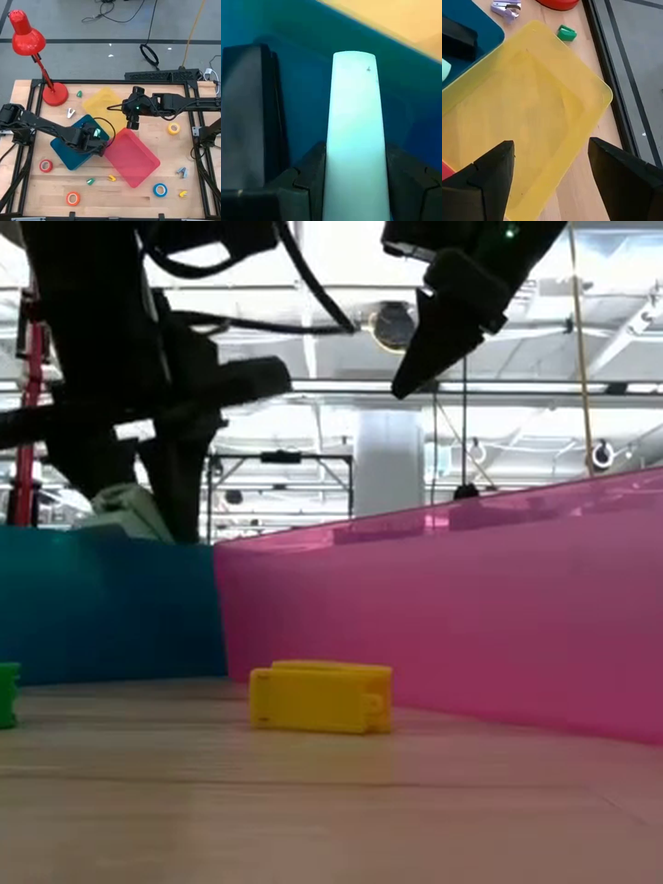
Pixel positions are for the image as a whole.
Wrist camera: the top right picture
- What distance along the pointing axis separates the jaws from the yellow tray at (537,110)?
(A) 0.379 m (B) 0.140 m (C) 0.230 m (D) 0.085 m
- C
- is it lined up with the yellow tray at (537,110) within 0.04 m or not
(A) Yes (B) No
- B
